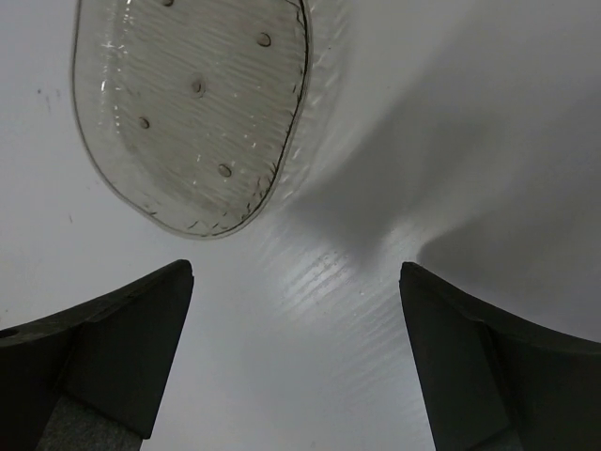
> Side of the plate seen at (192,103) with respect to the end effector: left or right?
Left.
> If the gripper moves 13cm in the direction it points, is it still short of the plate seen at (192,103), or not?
No.
